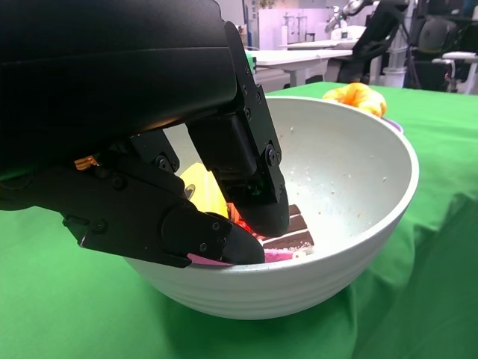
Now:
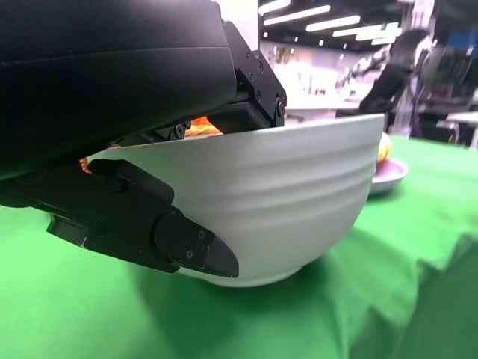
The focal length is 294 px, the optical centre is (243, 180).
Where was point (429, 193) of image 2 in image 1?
[425, 151]
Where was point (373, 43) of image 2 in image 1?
out of view
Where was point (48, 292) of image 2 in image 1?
[87, 288]
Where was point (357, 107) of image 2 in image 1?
[350, 53]
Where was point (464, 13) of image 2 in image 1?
out of view
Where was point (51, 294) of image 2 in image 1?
[90, 290]
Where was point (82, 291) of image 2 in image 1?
[117, 285]
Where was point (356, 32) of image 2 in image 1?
out of view
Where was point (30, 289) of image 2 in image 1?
[71, 287]
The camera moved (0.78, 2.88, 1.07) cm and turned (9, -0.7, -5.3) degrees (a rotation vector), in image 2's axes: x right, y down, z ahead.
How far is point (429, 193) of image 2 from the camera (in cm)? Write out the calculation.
Match in image 1: (425, 151)
Lens distortion: small
With the camera's turn undone = (425, 151) rotated by (-9, 0.7, 5.3) degrees = (430, 214)
Disparity in y = 214 - 193 = 21 px
Pixels from centre = 214 - 180 = 34 px
Depth = (focal length · move down - pixels from centre · move ahead) / disparity = (294 · 2.88 - 34 · 1.07) / 21 = (846.72 - 36.38) / 21 = 810.34 / 21 = 38.6 cm
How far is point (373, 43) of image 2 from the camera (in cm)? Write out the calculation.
Match in image 1: out of view, so can't triangulate
Estimated depth ≈ 461.4 cm
